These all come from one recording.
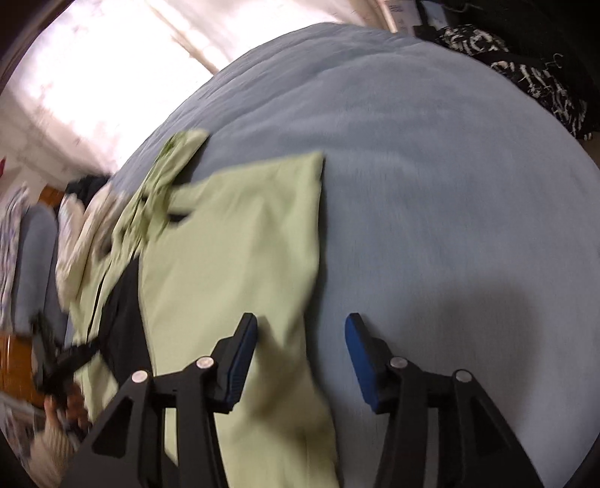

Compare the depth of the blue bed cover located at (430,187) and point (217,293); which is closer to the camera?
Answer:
Of point (217,293) and the blue bed cover located at (430,187), the one nearer the lens is the blue bed cover located at (430,187).
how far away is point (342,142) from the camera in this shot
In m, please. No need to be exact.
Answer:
Point (342,142) sits 0.18 meters from the camera.
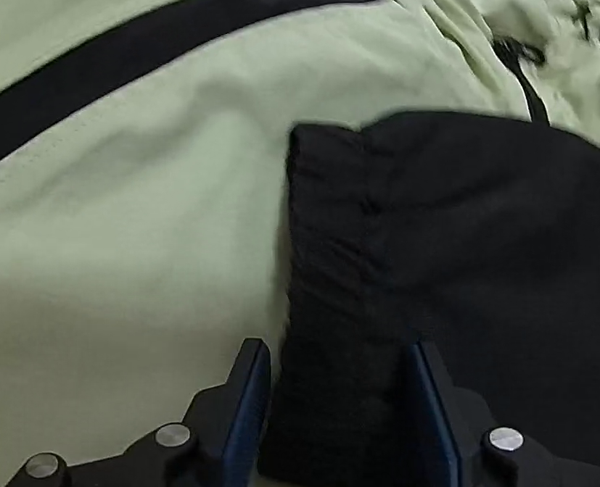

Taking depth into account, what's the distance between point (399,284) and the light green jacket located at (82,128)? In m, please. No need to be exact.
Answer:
The 3D distance between point (399,284) and the light green jacket located at (82,128) comes to 0.10 meters.
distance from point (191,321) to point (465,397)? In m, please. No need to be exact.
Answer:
The actual distance between point (191,321) and point (465,397) is close to 0.07 meters.
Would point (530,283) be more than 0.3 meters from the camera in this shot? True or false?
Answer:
False
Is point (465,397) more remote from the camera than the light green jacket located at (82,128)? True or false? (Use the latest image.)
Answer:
False
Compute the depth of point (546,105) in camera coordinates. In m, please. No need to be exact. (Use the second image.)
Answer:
Measured from the camera, point (546,105) is 0.19 meters away.
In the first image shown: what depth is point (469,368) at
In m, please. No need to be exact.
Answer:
The depth of point (469,368) is 0.08 meters.
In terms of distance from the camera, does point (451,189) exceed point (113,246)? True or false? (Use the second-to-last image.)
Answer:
False
